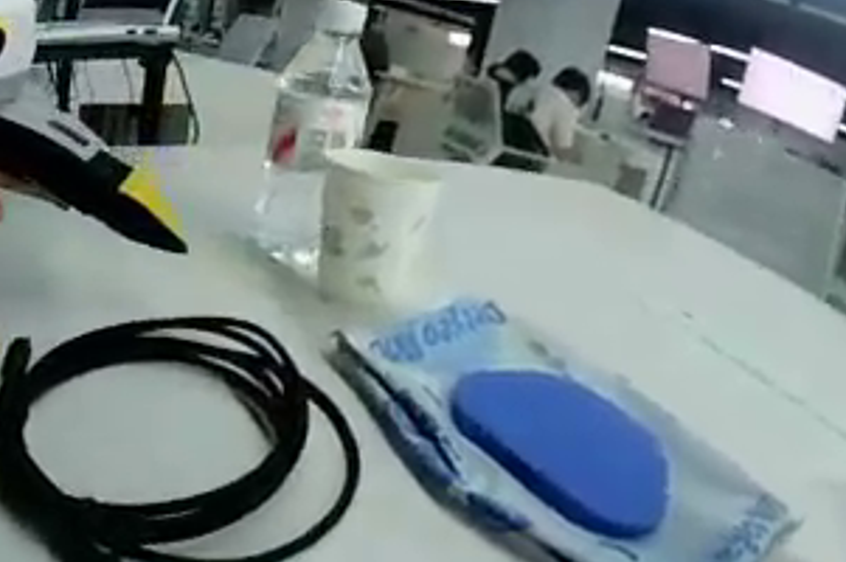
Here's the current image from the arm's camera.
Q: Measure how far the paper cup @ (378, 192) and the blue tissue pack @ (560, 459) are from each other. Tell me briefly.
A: Straight line: 0.170 metres.
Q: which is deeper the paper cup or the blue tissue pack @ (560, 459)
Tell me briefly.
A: Farther: the paper cup
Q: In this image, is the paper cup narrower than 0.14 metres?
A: Yes
